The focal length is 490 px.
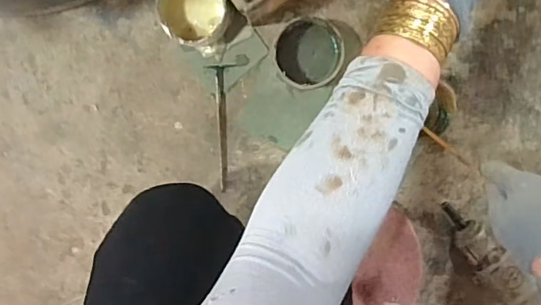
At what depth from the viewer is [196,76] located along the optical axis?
2.051ft

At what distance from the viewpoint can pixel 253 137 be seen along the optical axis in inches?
24.94

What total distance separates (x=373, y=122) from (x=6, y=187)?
54.8 cm

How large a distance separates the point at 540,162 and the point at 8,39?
704 mm

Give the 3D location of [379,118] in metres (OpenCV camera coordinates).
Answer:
(0.071, -0.022, 0.317)

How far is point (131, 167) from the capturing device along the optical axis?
0.65 meters

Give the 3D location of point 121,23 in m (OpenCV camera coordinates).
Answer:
(-0.192, -0.167, 0.627)

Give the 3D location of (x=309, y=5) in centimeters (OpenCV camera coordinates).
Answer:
(4.8, -18.3, 60.8)

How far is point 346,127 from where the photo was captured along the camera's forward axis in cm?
31.7

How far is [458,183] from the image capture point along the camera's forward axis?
630 mm

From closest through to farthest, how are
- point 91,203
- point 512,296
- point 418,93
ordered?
point 418,93
point 512,296
point 91,203

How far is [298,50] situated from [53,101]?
1.086 ft

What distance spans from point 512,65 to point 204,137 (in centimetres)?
39.8

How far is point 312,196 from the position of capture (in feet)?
1.00

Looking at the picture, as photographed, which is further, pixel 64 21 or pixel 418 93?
pixel 64 21

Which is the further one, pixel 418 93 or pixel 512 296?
pixel 512 296

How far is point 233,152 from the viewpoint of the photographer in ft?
2.08

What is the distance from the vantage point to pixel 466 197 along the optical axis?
634mm

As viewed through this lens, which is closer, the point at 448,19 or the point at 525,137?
the point at 448,19

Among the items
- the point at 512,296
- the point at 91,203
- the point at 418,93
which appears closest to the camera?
the point at 418,93

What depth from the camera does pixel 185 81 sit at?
629 millimetres

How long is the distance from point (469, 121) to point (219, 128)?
31.8 cm

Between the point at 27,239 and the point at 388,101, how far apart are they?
1.822ft
